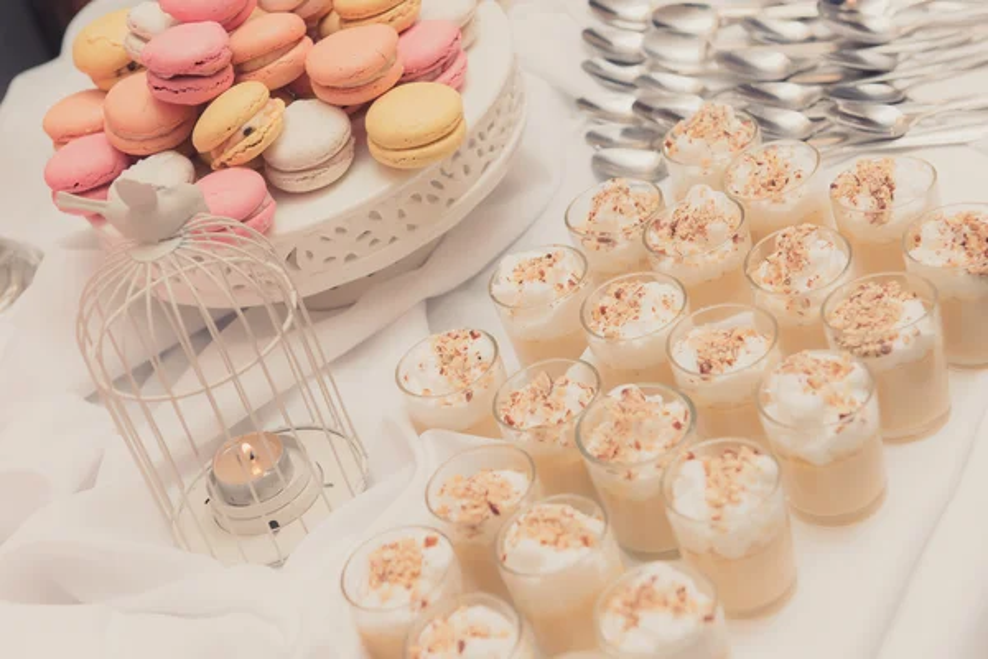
### How wide should I open the fingers to get around the pink macaron @ (190,63)? Roughly is fine.
The pink macaron @ (190,63) is roughly 42 millimeters across.

### I'm trying to tell which is farther from the camera, the white bird figurine @ (144,208) or the decorative birdcage @ (216,378).
Between the white bird figurine @ (144,208) and the decorative birdcage @ (216,378), the more distant from the lens is the decorative birdcage.

### How long is the white bird figurine @ (144,208) in reality? Roughly is fine.
The true length of the white bird figurine @ (144,208), not its pixel size, is 63 millimeters.

### How wide does the hand have to open to take the macaron @ (415,126)? Roughly is fine.
The physical width of the macaron @ (415,126) comes out to 48 millimeters.

